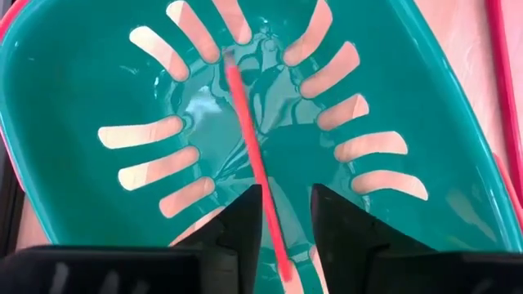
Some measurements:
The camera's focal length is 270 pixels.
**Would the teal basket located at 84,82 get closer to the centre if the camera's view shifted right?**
no

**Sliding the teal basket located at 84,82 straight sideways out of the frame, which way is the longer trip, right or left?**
right

